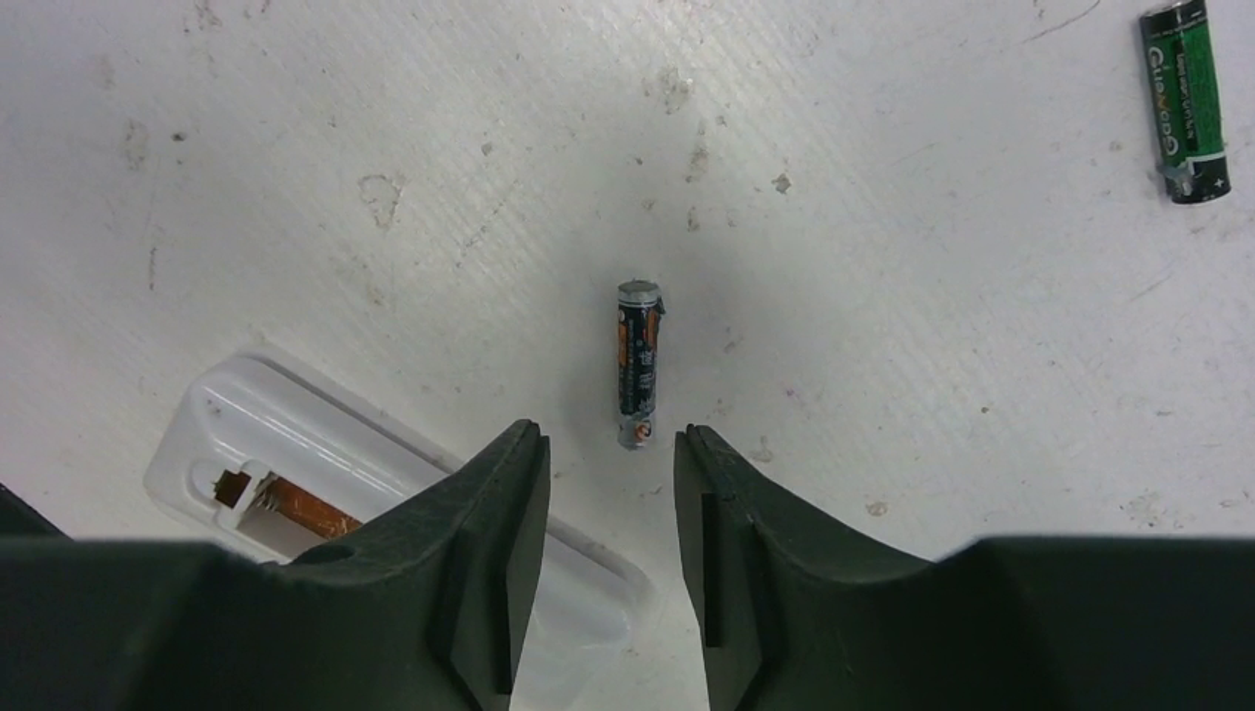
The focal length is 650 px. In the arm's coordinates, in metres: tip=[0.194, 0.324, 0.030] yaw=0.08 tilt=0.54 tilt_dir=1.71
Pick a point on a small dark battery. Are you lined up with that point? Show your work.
Small dark battery: at (643, 310)
Spot straight below the gripper: (613, 402)
Offset right in the picture: about 0.007 m
Offset up in the picture: about 0.026 m
Picture right, in the arm's axes = (cos(yaw), sin(yaw)) = (cos(0.08), sin(0.08)) = (0.997, 0.080)
Picture up, in the arm's axes = (-sin(yaw), cos(yaw)) = (-0.080, 0.997)
Move = offset right * picture right + offset up * picture up = 0.007 * (0.997, 0.080) + 0.026 * (-0.080, 0.997) = (0.005, 0.026) m
Goal = tip + move = (0.194, 0.324) + (0.005, 0.026) = (0.199, 0.350) m
Distance to move = sqrt(0.005^2 + 0.026^2) = 0.026 m
Lined up (within 0.02 m)? 0.026 >= 0.02, so no
